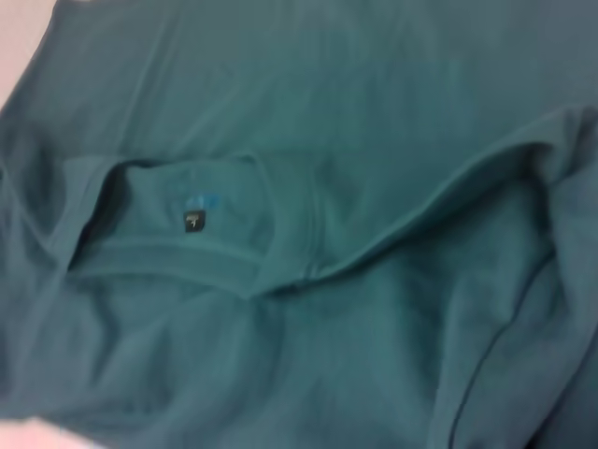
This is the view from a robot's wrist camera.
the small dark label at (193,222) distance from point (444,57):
185 millimeters
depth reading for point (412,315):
263 millimeters
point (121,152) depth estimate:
447 millimeters
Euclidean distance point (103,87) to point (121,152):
97 millimeters
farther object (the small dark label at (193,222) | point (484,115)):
the small dark label at (193,222)
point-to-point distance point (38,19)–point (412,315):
604 millimeters
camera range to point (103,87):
510 millimeters
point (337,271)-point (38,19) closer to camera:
point (337,271)
